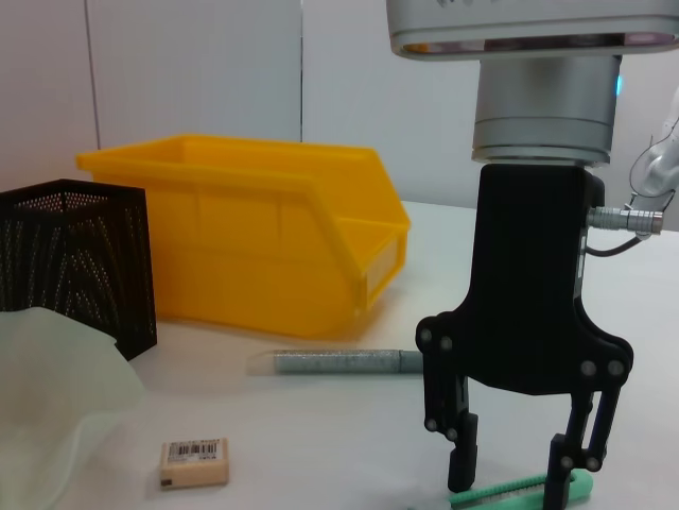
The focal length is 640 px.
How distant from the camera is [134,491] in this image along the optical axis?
12.04 inches

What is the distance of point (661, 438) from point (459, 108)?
577 mm

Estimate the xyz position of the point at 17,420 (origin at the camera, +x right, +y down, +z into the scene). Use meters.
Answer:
(-0.164, 0.084, 0.341)

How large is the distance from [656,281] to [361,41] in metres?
0.487

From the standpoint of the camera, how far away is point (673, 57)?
81.87 inches

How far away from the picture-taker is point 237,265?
45.5 cm

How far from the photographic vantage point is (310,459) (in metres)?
0.330

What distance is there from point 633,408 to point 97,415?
11.83 inches

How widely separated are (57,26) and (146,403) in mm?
326

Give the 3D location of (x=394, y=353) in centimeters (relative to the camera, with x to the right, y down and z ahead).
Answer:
(4.0, 6.1, 41.6)

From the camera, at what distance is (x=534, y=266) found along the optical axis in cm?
24.2

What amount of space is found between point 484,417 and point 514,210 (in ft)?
0.549

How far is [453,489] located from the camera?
0.994ft

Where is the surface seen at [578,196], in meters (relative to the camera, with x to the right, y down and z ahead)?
(0.088, -0.022, 0.234)

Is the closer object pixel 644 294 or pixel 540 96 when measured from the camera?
pixel 540 96

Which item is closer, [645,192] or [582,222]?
[582,222]

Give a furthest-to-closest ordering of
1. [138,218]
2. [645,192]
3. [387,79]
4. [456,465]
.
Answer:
[645,192] > [387,79] > [138,218] > [456,465]

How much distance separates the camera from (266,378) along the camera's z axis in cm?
40.8

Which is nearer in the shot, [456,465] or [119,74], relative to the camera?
[456,465]

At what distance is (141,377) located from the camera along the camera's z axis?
408 millimetres

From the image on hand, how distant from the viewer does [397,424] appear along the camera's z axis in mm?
361

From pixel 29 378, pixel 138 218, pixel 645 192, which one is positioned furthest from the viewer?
pixel 645 192

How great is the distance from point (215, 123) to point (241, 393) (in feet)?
1.403
